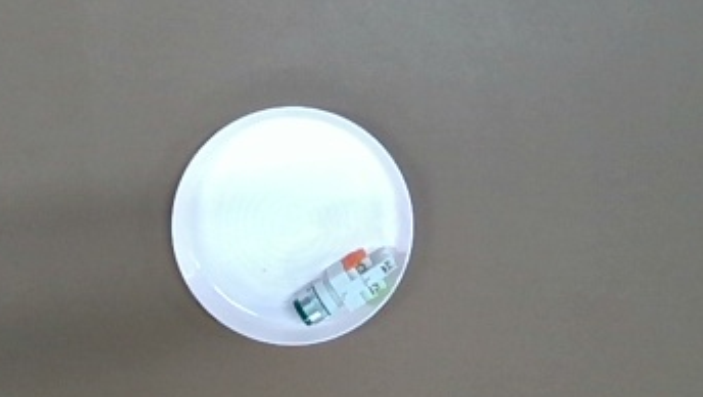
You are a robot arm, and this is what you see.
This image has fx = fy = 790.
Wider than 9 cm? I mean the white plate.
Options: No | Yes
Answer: Yes
